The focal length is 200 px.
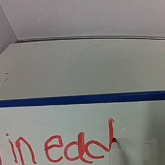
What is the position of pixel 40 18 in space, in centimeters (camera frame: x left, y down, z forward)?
(15.5, -23.0, 70.7)

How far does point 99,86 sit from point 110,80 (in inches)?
1.12

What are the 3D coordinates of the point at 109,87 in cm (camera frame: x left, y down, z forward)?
(-5.7, 1.1, 43.1)

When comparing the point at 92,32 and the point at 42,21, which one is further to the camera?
the point at 42,21

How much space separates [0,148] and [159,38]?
50.8 cm

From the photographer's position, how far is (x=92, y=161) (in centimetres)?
15.0

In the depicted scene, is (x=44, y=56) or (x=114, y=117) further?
(x=44, y=56)

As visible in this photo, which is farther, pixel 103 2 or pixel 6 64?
pixel 6 64

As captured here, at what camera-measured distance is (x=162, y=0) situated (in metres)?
0.469

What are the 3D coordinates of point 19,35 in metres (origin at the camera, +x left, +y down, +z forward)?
(0.266, -0.199, 0.822)

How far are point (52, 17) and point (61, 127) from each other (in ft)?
1.943

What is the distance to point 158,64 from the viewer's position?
439 mm

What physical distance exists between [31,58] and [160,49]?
39.1 cm

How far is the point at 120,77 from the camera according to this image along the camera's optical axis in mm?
446

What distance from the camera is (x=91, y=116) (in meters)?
0.142

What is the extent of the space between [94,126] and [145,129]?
0.118ft

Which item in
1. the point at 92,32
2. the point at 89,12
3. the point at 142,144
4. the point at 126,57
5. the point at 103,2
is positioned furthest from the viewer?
the point at 92,32

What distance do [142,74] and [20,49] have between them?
472 mm

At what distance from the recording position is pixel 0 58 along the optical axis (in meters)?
0.727

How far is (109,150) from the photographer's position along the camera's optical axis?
143mm

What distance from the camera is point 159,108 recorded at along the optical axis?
4.89 inches

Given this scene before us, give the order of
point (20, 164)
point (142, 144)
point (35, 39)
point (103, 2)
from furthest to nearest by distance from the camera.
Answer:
point (35, 39) > point (103, 2) > point (20, 164) > point (142, 144)

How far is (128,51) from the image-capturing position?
508 millimetres
